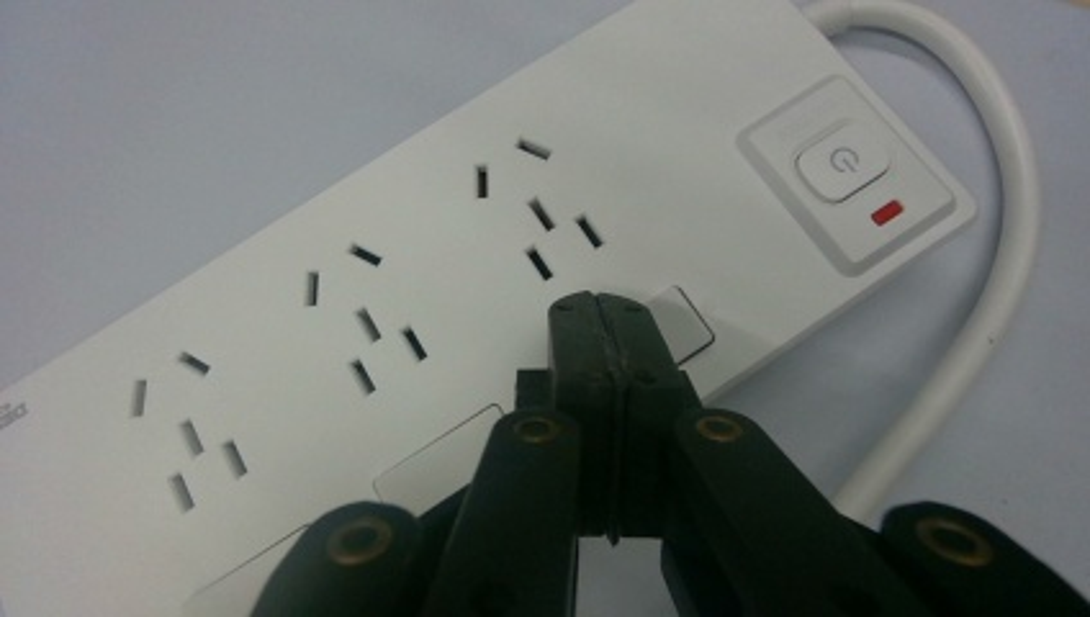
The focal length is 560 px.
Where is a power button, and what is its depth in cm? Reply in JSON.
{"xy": [841, 163], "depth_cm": 11.6}
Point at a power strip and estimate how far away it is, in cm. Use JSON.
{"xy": [687, 173], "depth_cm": 12.2}
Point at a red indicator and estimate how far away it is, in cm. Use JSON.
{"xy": [888, 212], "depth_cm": 11.3}
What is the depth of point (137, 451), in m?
0.119
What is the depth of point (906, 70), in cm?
14.9
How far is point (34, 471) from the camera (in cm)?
12.0
